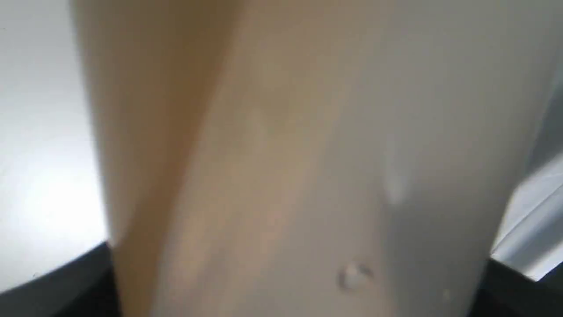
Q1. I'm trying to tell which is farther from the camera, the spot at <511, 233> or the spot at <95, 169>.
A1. The spot at <511, 233>

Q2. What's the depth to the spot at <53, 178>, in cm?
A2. Approximately 32.9 cm

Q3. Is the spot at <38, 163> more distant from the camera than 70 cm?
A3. No

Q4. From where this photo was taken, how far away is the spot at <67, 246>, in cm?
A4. Approximately 39.5 cm

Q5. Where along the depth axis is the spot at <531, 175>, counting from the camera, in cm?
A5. Approximately 110.8 cm

